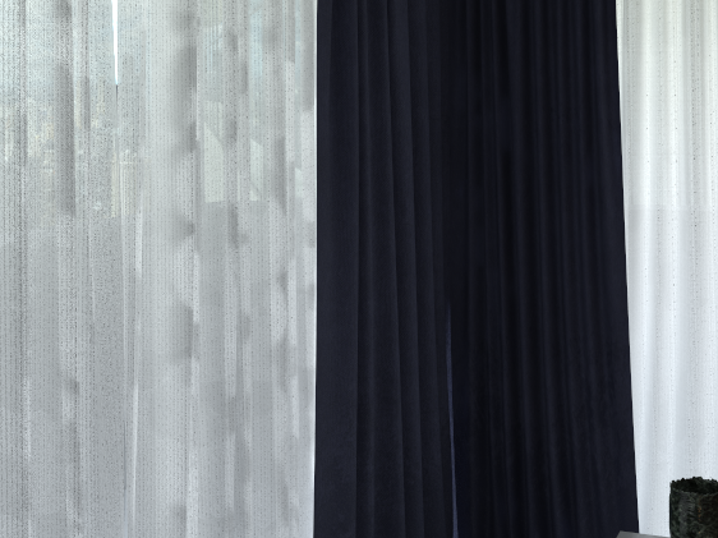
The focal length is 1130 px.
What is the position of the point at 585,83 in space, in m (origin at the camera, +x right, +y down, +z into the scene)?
(0.83, -0.67, 4.05)

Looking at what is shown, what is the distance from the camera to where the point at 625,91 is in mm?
4028

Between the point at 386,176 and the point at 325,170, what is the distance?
397 millimetres

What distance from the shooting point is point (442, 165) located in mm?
4282

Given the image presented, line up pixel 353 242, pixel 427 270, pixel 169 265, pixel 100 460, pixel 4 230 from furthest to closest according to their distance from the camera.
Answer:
pixel 427 270 → pixel 353 242 → pixel 169 265 → pixel 100 460 → pixel 4 230

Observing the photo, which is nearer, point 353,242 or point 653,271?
point 353,242

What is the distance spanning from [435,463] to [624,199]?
1.15 m

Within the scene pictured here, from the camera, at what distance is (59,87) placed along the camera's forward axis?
2.16m

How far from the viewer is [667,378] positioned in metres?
4.19

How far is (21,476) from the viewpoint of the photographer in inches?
86.2

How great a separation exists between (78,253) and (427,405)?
2036 mm

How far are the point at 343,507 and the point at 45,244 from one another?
157 centimetres

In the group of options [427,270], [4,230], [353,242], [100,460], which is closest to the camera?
[4,230]

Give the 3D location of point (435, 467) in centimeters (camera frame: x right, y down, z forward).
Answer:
(27, 69, 415)

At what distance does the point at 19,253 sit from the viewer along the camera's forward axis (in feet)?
7.00

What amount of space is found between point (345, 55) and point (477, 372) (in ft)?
4.94

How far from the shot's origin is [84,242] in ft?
7.56

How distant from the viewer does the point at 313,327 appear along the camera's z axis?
10.8 feet

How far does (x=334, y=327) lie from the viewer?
135 inches

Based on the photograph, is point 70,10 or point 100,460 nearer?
point 70,10

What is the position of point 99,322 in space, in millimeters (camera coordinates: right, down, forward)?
(-541, 108, 2405)

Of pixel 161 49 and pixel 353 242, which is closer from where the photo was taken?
pixel 161 49

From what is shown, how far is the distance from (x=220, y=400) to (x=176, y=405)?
23 centimetres
